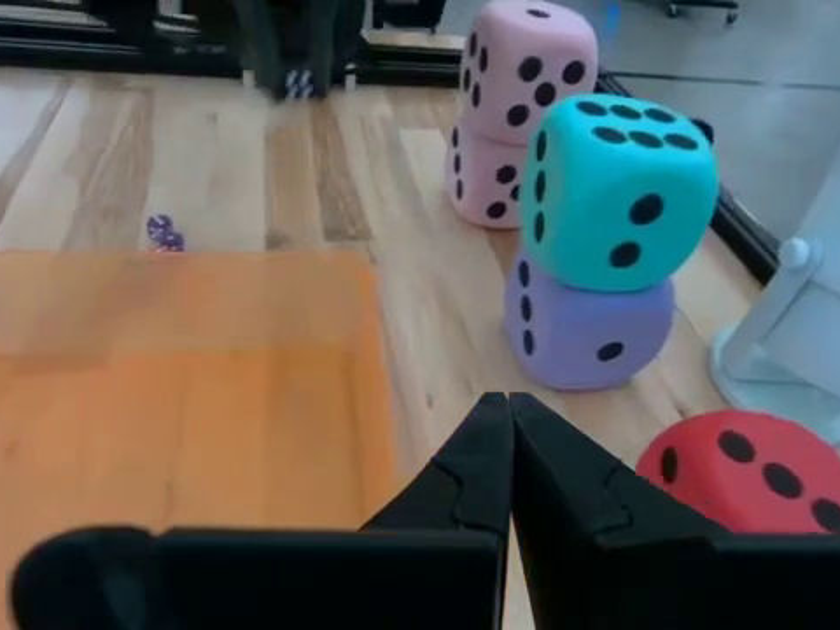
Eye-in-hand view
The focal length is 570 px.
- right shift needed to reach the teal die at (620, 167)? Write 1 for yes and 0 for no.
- 1
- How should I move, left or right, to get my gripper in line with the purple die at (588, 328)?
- right
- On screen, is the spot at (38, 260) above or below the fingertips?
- In the image, the spot at (38, 260) is above the fingertips.
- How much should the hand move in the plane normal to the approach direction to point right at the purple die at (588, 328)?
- Move 6.5cm right and 6.3cm down.
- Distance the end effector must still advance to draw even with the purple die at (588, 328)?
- Approximately 20.5cm.
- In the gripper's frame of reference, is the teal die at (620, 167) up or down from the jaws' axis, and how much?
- 2.9cm up.
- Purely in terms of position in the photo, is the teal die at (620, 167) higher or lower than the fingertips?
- In the photo, the teal die at (620, 167) appears higher than the fingertips.
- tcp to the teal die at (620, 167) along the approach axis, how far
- Roughly 17.3cm ahead of the tips.
